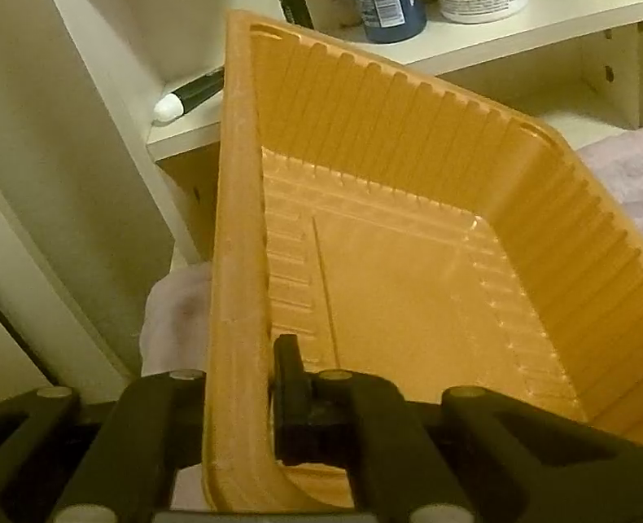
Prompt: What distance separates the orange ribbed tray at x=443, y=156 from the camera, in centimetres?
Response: 33.8 centimetres.

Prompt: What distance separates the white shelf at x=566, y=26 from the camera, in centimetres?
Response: 32.6 centimetres.

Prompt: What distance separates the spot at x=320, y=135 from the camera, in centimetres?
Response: 31.6 centimetres.

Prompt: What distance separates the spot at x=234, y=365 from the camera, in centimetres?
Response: 11.1 centimetres.

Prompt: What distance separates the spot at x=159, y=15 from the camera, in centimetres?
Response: 38.7 centimetres.

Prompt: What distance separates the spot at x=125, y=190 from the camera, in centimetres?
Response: 49.1 centimetres.

